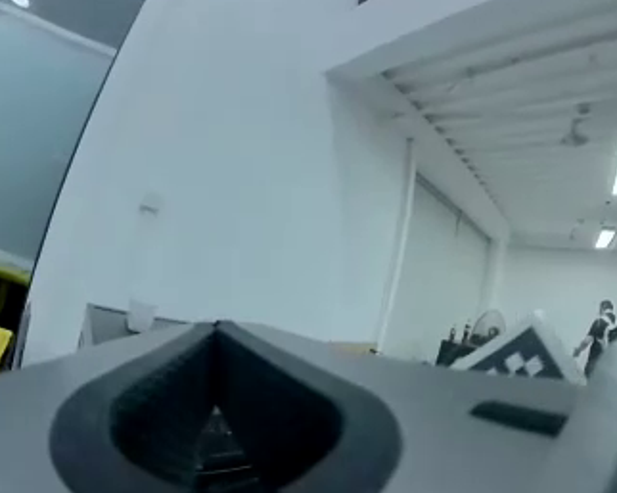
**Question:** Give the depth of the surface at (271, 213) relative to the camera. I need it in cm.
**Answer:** Roughly 147.7 cm.

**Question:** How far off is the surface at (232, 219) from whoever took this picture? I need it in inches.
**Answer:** Roughly 52.0 in.

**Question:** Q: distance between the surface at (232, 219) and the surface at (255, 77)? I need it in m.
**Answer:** Roughly 0.746 m.

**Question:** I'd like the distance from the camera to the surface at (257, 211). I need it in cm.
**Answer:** Roughly 141.4 cm.

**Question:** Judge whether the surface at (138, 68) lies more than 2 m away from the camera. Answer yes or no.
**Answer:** No.

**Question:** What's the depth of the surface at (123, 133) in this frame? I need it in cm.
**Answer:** Roughly 90.3 cm.

